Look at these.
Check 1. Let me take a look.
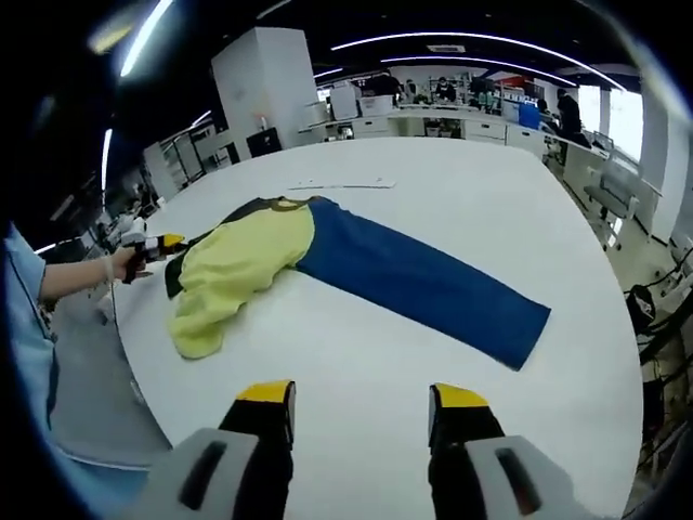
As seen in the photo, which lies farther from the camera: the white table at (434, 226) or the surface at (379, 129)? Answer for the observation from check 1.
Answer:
The surface at (379, 129)
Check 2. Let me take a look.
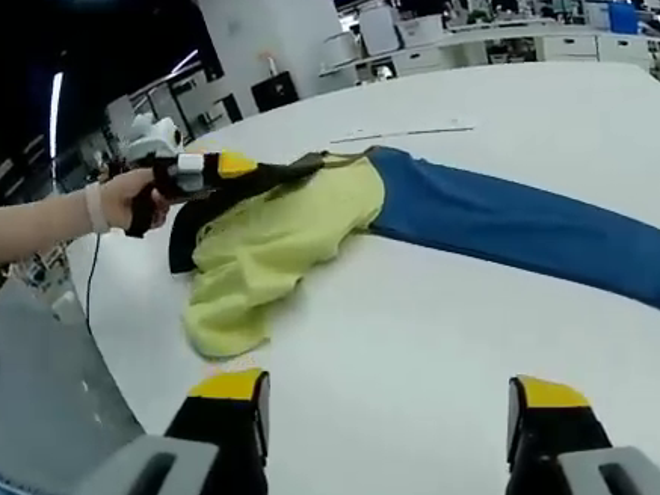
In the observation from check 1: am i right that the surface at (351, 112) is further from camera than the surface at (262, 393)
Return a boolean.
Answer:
True
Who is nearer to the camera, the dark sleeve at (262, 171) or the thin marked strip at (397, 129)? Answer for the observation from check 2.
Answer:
The dark sleeve
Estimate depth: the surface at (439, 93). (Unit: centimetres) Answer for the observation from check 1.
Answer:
Approximately 392.2 centimetres
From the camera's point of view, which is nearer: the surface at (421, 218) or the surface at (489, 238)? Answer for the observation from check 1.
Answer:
The surface at (489, 238)
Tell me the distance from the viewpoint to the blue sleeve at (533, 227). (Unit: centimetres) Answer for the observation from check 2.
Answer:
Approximately 23.2 centimetres
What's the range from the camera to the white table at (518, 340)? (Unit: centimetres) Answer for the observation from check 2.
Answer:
Approximately 16.9 centimetres
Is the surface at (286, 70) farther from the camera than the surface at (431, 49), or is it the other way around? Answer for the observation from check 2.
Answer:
The surface at (286, 70)
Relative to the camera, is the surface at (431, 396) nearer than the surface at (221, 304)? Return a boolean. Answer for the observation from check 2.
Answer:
True
